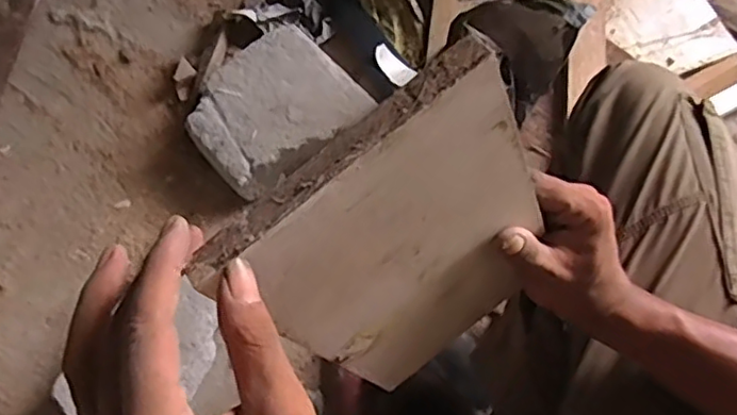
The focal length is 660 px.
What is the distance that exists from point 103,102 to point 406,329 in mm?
637

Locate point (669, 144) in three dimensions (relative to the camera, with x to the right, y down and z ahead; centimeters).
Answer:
(24.7, -5.2, 53.9)

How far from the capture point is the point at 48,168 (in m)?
0.844

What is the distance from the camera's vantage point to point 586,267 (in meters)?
0.410

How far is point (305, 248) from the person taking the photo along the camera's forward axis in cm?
27.8

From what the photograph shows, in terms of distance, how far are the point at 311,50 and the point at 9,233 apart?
439 mm

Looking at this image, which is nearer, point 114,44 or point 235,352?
point 235,352

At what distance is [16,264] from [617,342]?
0.696 metres

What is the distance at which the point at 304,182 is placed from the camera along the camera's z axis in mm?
259

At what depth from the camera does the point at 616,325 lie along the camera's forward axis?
428mm

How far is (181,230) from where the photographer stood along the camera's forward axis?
252 mm

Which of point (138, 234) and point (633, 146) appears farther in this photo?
point (138, 234)

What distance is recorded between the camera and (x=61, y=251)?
80.8cm

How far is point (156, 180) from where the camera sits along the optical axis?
83.4 centimetres

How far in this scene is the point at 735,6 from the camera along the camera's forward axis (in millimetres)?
980

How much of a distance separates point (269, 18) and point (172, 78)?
6.10 inches

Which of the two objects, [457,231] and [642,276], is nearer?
[457,231]

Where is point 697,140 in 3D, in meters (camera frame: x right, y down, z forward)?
(0.271, -0.055, 0.542)

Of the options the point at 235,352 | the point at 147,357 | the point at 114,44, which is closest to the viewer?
the point at 147,357

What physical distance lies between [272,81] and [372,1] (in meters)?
0.207

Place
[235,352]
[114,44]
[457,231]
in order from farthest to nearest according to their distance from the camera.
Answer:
[114,44]
[457,231]
[235,352]

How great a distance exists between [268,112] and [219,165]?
0.089m

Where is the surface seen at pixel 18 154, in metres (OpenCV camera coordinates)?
(-0.451, -0.068, 0.846)
